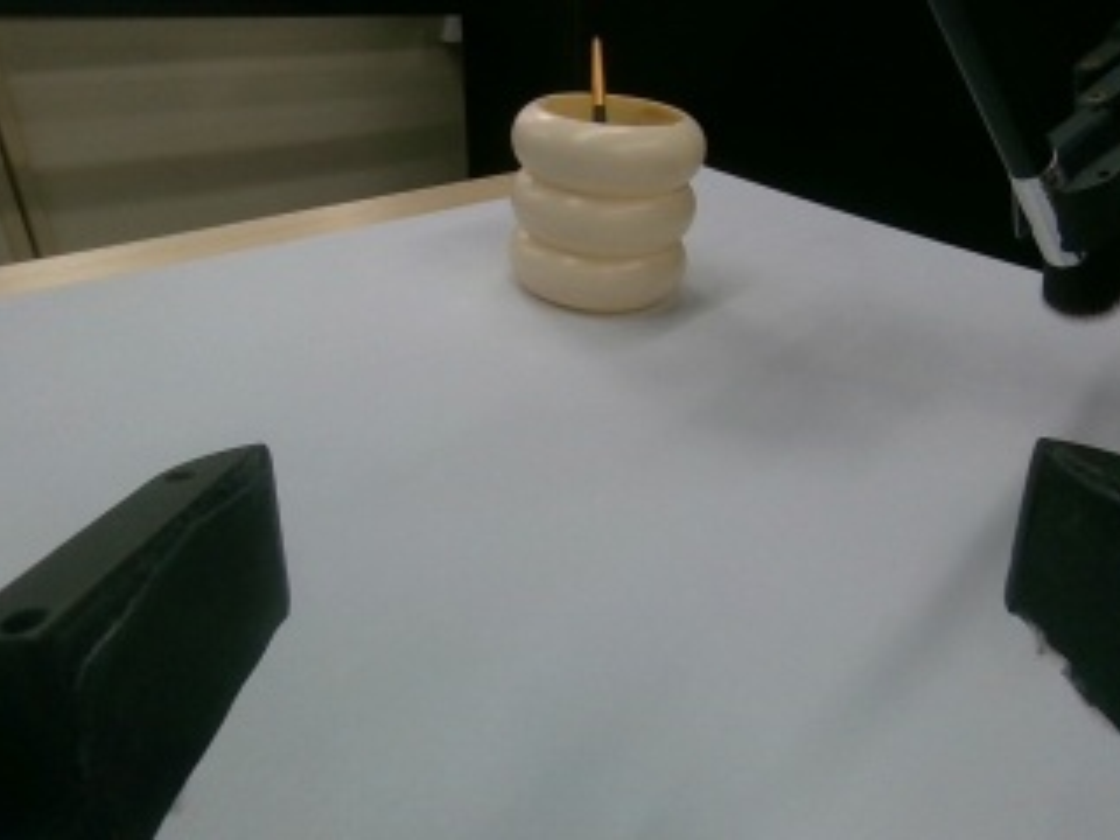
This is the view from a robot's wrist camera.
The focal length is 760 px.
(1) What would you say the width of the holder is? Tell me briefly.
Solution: Around 9.7 centimetres across.
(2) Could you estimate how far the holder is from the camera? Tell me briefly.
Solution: About 38.1 centimetres from the camera.
